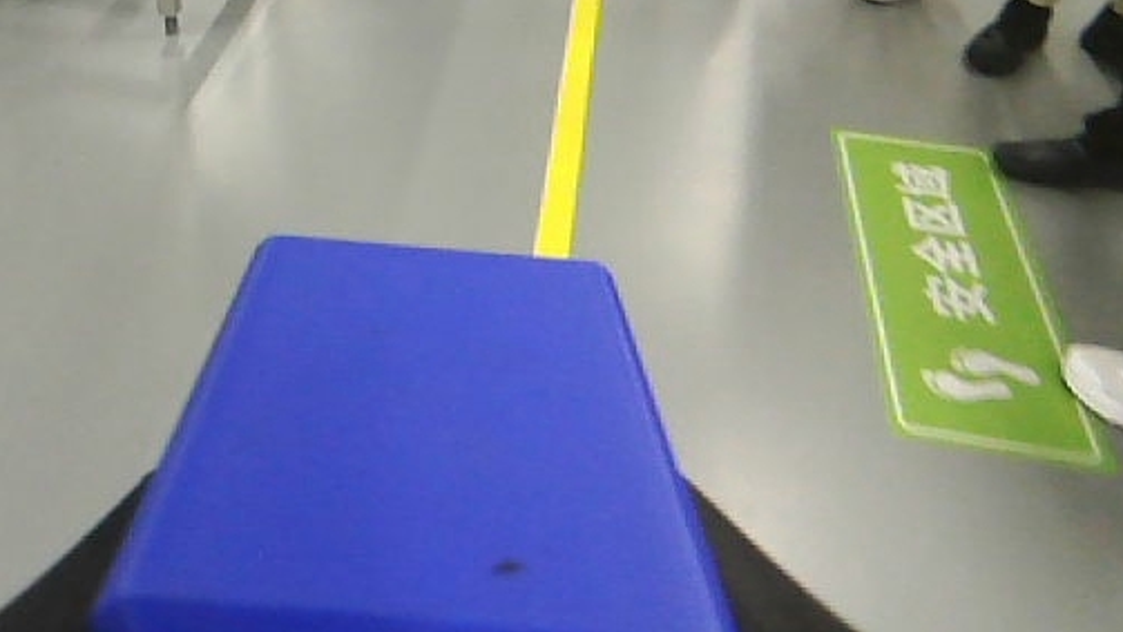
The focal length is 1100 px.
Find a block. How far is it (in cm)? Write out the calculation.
Position in the image: (411, 613)
Opposite edges: (126, 543), (704, 543)
Span in pixels = 704 - 126 = 578 px
True span: about 4.6 cm
Distance = focal length * true span / span in pixels = 1100 * 4.6 / 578 = 8.8 cm
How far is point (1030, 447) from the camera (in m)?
1.51
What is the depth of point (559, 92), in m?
2.16
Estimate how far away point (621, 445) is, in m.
0.10
